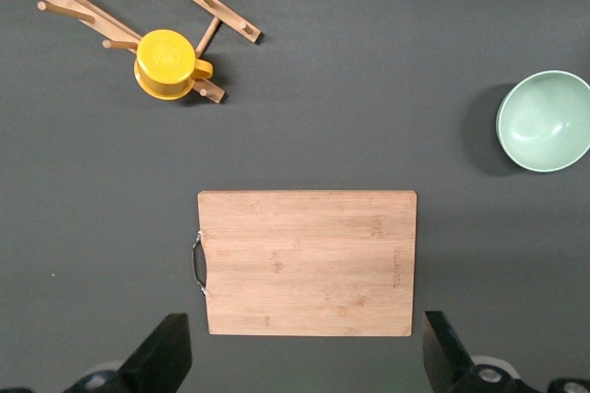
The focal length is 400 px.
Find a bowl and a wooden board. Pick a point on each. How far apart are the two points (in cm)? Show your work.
Bowl: pixel (549, 118), depth ≈ 57.5 cm
Wooden board: pixel (303, 262), depth ≈ 62.6 cm
Difference across the image ≈ 42.0 cm
Depth difference = 62.6 - 57.5 = 5.1 cm
Straight-line distance = √(difference across the image² + depth difference²) = √(42.0² + 5.1²) = 42.3 cm
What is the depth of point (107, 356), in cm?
68.1
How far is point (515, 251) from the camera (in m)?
0.625
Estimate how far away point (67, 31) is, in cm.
57.9
